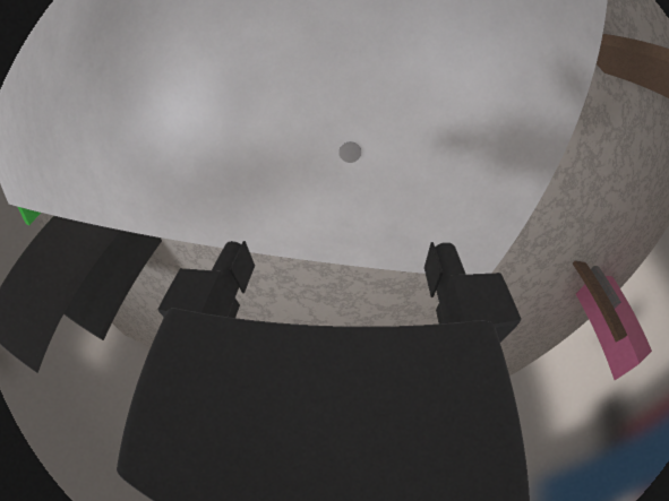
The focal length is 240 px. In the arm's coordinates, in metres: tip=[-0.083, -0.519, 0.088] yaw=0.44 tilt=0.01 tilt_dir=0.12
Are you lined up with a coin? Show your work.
Coin: pixel (350, 152)
Spot straight below the gripper: (346, 143)
Offset right in the picture ~ 0.003 m
Offset up in the picture ~ -0.008 m
Picture right, in the arm's axes = (cos(yaw), sin(yaw)) = (cos(0.44), sin(0.44)) = (0.905, 0.426)
Picture up, in the arm's axes = (-sin(yaw), cos(yaw)) = (-0.426, 0.905)
Move = offset right * picture right + offset up * picture up = 0.003 * (0.905, 0.426) + (-0.008) * (-0.426, 0.905) = (0.006, -0.006) m
Target = tip + move = (-0.083, -0.519) + (0.006, -0.006) = (-0.077, -0.525) m
Length of the move = sqrt(0.006**2 + (-0.006)**2) = 0.008 m
Lined up (within 0.02 m)? 0.008 < 0.02, so yes
